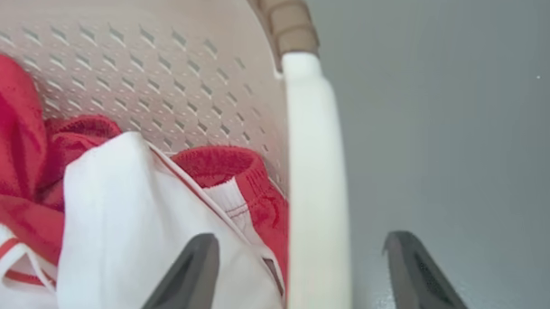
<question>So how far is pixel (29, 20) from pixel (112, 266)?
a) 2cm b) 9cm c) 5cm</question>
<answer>b</answer>
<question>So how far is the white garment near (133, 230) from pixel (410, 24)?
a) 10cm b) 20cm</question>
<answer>b</answer>
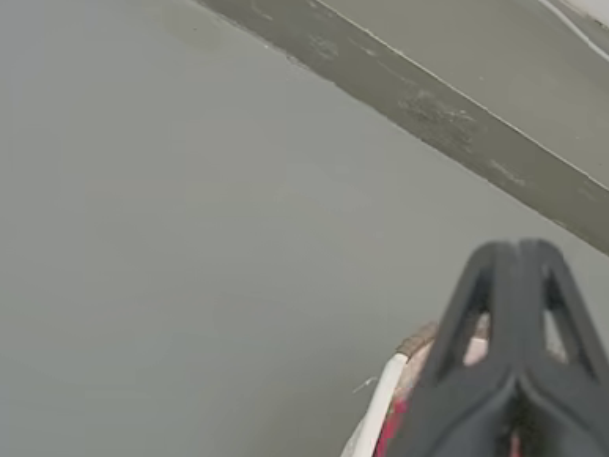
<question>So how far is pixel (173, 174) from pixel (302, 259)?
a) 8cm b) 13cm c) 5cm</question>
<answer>b</answer>
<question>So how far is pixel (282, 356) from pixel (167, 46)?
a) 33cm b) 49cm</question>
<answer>a</answer>
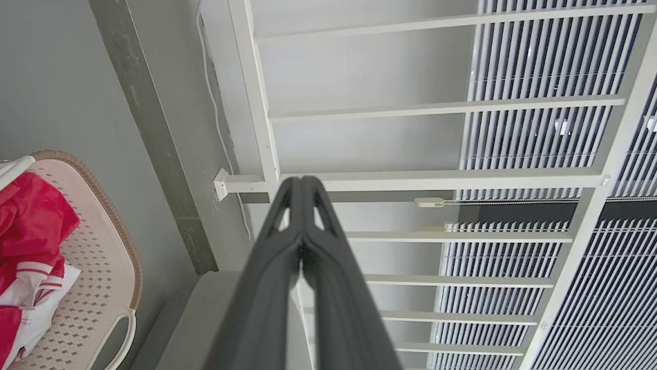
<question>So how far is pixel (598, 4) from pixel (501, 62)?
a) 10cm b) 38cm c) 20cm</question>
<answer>c</answer>
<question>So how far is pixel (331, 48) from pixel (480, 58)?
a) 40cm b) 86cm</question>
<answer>a</answer>
